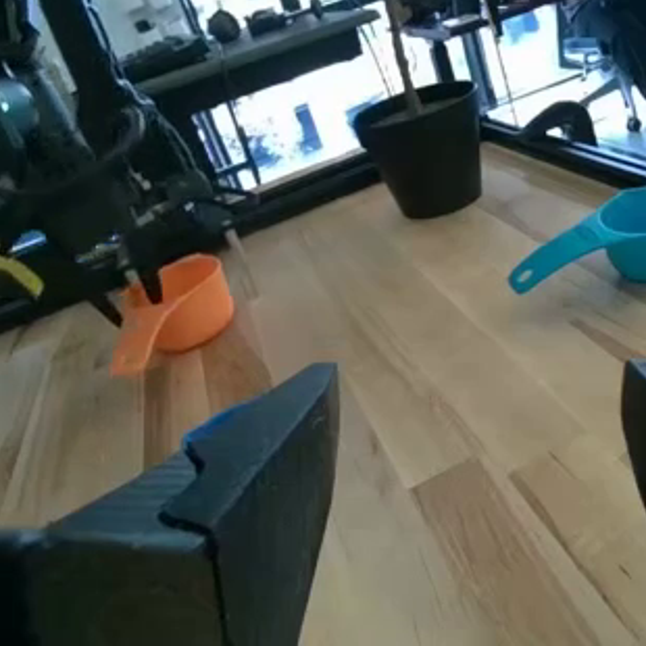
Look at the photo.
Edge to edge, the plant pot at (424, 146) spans 10 centimeters.
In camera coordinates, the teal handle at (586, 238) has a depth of 42 centimeters.
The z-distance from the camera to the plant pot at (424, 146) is 59 centimeters.
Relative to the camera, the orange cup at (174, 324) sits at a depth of 52 centimeters.
